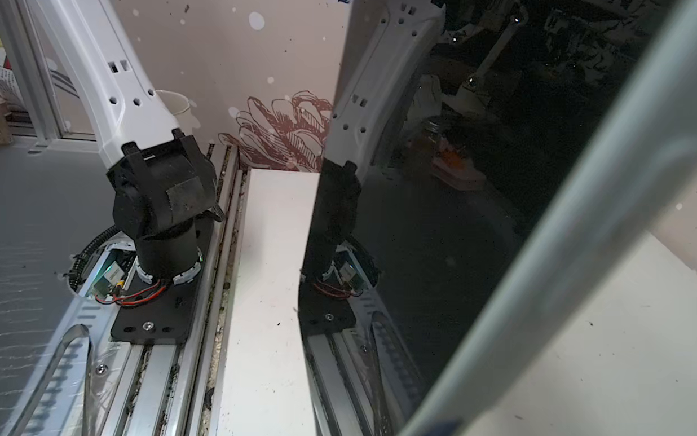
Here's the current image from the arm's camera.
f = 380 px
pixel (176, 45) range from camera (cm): 61.3
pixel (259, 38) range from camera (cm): 62.2
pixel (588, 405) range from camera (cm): 38.2
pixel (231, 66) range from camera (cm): 63.8
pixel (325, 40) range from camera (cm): 63.6
